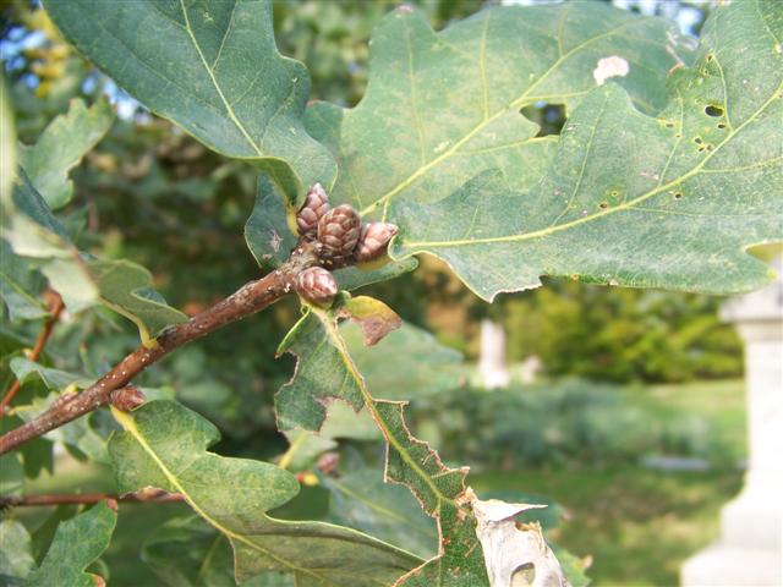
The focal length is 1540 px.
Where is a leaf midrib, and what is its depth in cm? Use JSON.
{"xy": [607, 210], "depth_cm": 22.3}
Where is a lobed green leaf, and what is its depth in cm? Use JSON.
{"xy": [64, 149], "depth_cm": 30.6}
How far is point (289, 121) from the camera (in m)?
0.238
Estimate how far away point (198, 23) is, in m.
0.231
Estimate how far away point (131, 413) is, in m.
0.236
